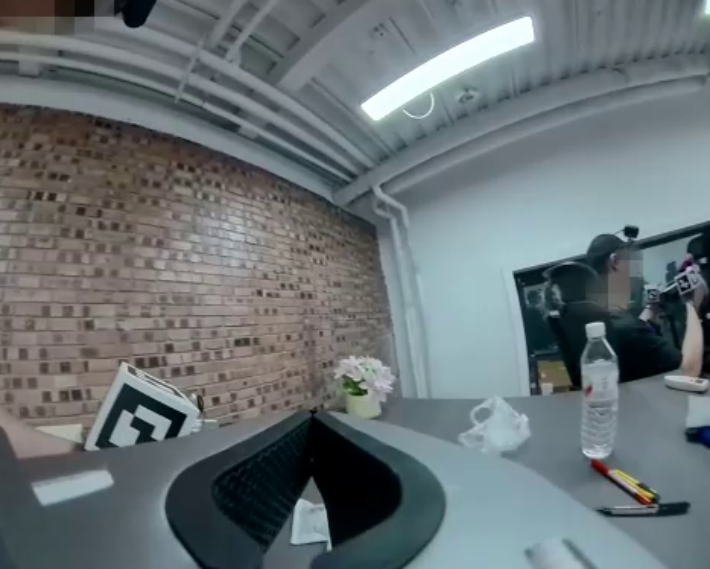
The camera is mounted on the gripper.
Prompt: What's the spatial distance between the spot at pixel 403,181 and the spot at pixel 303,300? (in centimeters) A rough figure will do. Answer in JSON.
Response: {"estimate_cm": 154}

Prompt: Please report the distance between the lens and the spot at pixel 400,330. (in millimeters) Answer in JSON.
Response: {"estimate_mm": 2684}

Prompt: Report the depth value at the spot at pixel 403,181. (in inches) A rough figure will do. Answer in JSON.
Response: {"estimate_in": 87}

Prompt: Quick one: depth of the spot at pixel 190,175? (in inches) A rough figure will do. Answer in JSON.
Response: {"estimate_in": 44}

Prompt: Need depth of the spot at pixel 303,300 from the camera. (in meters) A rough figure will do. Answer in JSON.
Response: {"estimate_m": 1.66}

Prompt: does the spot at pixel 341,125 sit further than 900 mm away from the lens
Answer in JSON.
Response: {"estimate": true}

